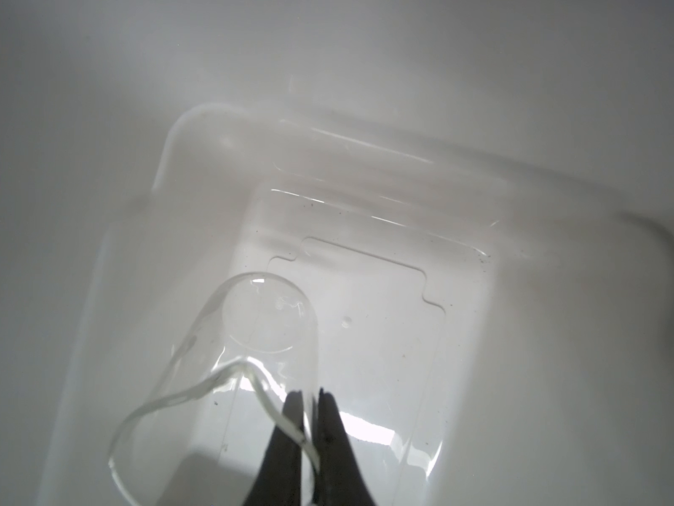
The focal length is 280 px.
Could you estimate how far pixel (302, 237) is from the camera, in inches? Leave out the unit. 8
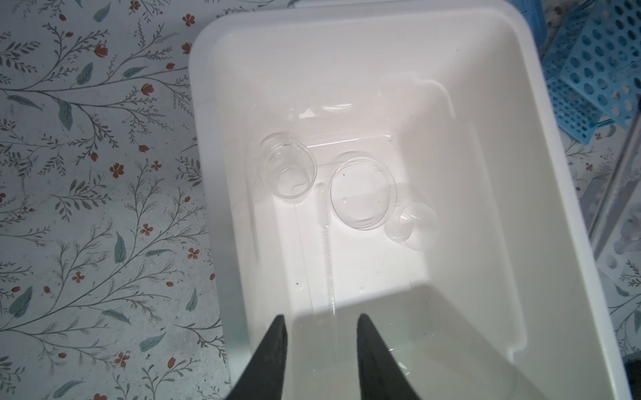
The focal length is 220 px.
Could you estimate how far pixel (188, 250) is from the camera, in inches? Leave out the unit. 11
